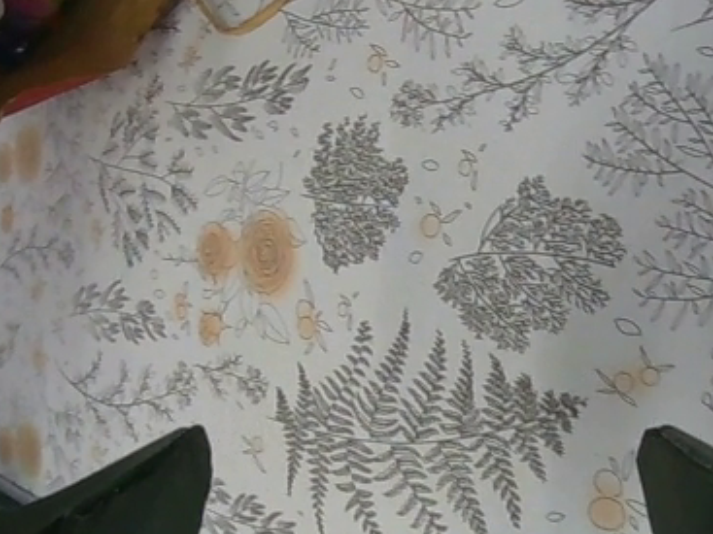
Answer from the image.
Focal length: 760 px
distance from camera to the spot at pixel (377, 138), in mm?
311 millimetres
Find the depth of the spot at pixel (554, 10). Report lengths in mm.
256 millimetres
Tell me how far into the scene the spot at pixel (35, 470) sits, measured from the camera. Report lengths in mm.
532 millimetres
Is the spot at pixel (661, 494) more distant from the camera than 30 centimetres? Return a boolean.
false
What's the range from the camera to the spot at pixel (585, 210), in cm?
24.4 centimetres
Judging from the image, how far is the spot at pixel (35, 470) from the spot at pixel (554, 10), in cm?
45.8 centimetres
